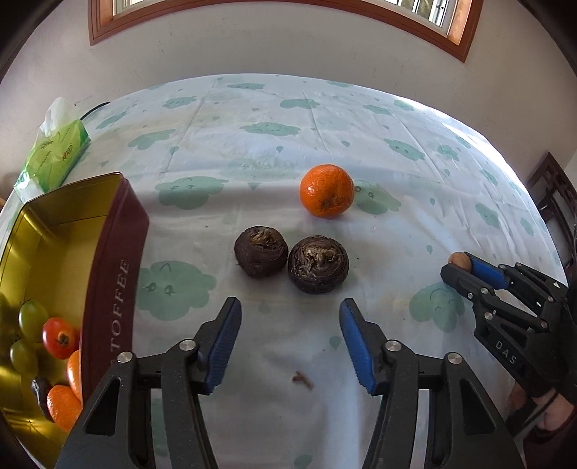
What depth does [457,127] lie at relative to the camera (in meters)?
0.397

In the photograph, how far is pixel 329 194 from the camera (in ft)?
0.511

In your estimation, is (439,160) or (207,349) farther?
(439,160)

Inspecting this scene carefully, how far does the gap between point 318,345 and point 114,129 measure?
1.358 feet

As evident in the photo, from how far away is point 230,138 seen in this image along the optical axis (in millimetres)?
228

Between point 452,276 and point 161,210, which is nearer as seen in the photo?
point 452,276

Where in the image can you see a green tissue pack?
(56, 153)

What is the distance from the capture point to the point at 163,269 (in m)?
0.142

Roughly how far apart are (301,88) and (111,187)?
358 mm

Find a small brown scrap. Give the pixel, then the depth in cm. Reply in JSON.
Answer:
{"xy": [302, 379], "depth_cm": 11.5}

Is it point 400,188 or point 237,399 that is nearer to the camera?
point 237,399

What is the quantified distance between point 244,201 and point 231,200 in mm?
11

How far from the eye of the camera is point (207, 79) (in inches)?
13.55

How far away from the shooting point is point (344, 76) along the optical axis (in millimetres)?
643

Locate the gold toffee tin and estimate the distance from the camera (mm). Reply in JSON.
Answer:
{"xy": [115, 252], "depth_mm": 108}

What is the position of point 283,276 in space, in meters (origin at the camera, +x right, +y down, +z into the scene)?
(-0.004, 0.022, 0.150)

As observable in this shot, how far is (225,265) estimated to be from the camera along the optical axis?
0.492 ft

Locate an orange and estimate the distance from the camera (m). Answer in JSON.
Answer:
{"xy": [326, 191], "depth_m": 0.155}

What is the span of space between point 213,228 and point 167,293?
61 mm

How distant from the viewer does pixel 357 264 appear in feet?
0.525

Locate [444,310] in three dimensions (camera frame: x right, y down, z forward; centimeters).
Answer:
(12.9, 5.5, 14.6)
